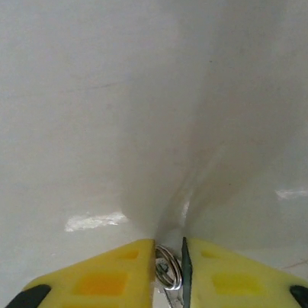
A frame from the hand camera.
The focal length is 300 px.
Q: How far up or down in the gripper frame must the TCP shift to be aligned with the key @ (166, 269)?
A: down: 1.0 cm
